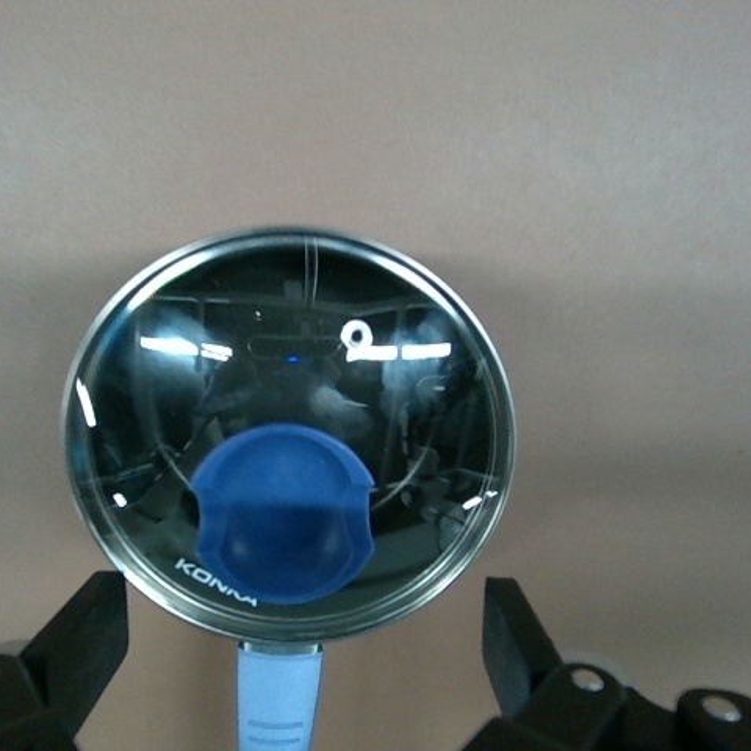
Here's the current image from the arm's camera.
- Is the blue handle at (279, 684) at a larger or smaller distance from the camera than the lid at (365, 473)? Say farther or closer.
- Farther.
- Based on the photo, is the lid narrow enough to grip with fingers that open to 80 mm? (yes/no)
- No.
- Does the lid need to move down or up in the image so that it reaches the blue handle?
- Down.
